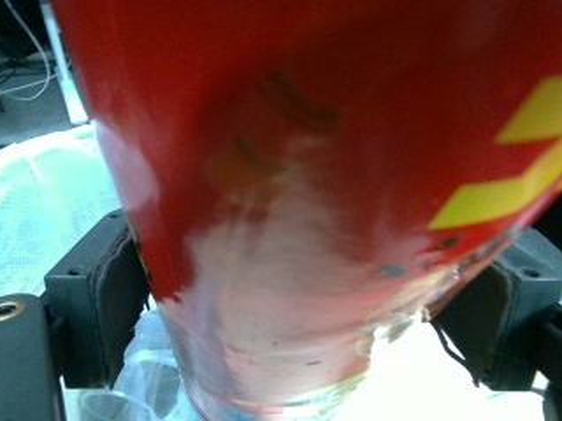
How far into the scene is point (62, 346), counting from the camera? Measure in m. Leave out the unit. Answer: 0.068
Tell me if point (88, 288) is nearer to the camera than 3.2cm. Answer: no
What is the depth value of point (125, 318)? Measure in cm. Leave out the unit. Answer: 8.1
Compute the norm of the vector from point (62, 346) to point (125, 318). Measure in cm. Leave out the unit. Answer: 1.5
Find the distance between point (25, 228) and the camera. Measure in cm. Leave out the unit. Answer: 23.7
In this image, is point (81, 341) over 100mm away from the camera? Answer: no
